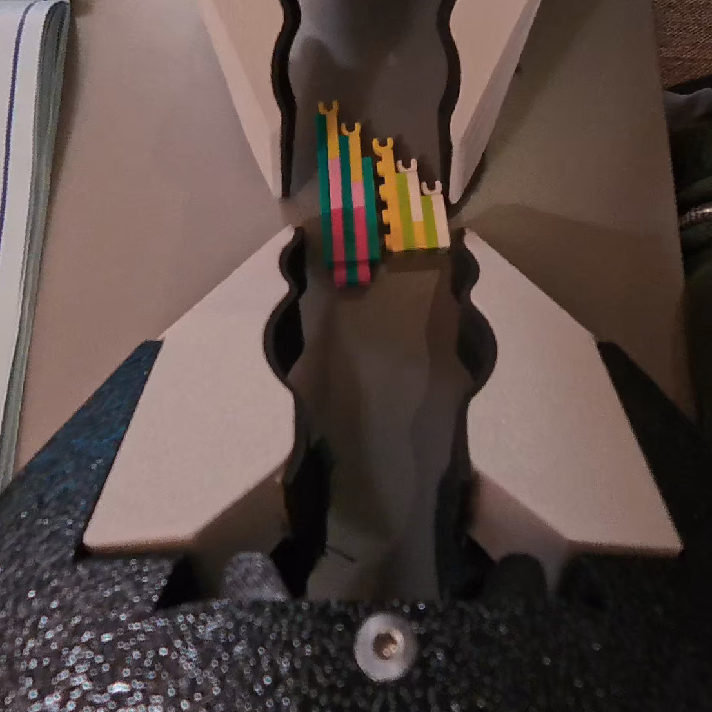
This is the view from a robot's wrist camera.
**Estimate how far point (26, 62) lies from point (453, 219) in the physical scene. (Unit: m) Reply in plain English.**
A straight line from point (453, 219) to point (26, 62) would be 0.140 m long.

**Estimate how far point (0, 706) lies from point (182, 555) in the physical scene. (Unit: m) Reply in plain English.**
A straight line from point (182, 555) to point (0, 706) would be 0.019 m long.

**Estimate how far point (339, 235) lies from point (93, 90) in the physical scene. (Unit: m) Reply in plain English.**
A straight line from point (93, 90) to point (339, 235) would be 0.098 m long.

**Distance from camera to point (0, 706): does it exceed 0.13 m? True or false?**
false

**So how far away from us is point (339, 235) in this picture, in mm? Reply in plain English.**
In this image, the depth of point (339, 235) is roughly 144 mm.

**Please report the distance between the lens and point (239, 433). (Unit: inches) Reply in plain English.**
Along the camera's viewing axis, point (239, 433) is 3.1 in out.

